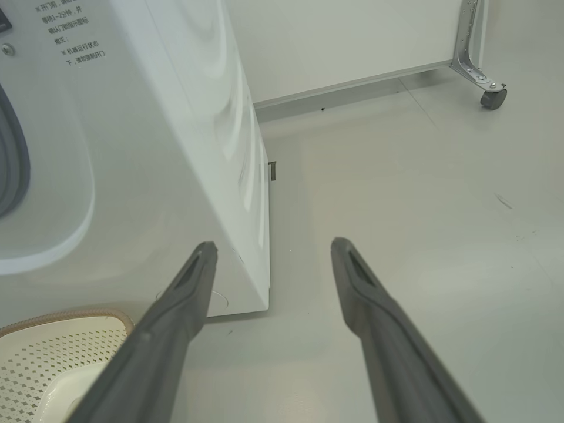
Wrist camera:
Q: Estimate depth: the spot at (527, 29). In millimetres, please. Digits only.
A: 1041
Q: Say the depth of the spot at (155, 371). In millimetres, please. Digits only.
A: 61
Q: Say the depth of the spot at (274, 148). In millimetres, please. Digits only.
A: 837
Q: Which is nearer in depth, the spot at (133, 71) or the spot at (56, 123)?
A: spot at (133, 71)
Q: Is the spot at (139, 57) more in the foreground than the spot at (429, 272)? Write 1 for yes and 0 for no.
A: 1
